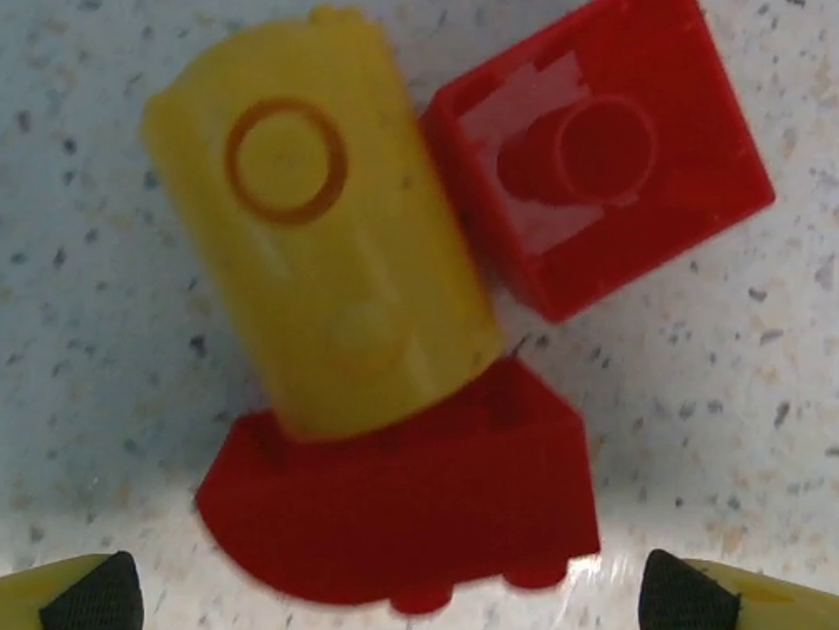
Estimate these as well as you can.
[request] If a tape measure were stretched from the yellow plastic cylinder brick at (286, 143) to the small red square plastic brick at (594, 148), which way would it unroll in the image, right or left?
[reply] right
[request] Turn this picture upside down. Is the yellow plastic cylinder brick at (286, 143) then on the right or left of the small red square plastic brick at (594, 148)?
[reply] right
